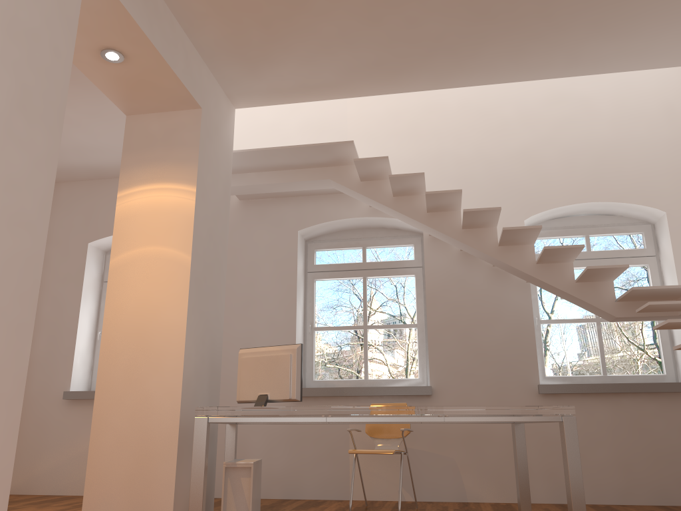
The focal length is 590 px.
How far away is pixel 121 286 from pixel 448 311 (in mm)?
3017

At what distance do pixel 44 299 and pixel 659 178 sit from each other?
651 centimetres

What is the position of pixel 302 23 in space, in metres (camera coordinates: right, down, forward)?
(-0.27, -1.65, 4.20)

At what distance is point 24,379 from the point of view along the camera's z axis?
247 cm

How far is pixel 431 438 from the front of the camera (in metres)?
5.40

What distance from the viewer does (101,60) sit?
3.95 meters

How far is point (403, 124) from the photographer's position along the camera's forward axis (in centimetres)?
634

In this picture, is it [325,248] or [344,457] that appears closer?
[344,457]

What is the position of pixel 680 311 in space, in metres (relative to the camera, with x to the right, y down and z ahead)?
(2.47, 0.40, 4.29)

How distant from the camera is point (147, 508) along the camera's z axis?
3760 millimetres

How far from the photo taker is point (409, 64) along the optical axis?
4.67m

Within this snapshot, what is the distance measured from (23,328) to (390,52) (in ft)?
10.7

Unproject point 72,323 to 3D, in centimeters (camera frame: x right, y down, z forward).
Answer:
(-288, 73, 635)

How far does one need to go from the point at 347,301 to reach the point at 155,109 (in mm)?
4218

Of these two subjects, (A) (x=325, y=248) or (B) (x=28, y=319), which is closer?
(B) (x=28, y=319)

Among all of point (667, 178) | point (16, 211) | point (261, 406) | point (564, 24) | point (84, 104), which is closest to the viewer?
point (16, 211)

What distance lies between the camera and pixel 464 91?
6.33 m

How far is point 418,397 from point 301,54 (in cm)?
321

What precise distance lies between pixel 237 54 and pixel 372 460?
3.71 metres

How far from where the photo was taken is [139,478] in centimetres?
382

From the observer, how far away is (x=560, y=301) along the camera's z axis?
7.59 meters

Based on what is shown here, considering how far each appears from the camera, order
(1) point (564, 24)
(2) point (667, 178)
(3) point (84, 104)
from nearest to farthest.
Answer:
(1) point (564, 24)
(3) point (84, 104)
(2) point (667, 178)

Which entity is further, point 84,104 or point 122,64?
point 84,104
